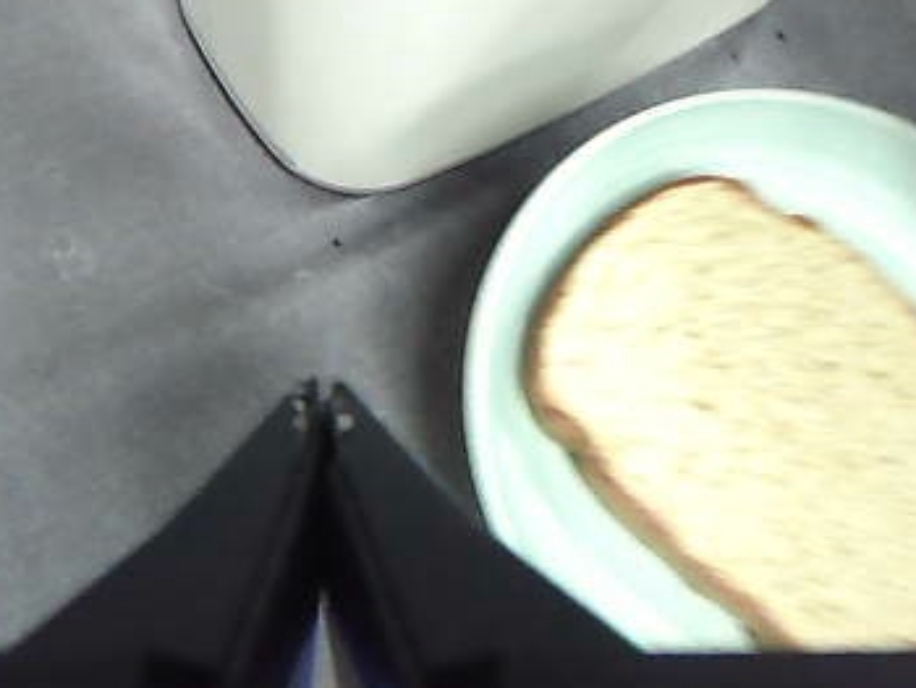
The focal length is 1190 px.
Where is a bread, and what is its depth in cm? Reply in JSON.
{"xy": [747, 391], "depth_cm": 36.2}
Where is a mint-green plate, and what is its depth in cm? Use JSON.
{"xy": [833, 160], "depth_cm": 42.6}
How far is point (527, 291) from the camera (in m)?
0.397
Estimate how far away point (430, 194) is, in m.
0.477
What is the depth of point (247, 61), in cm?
43.3
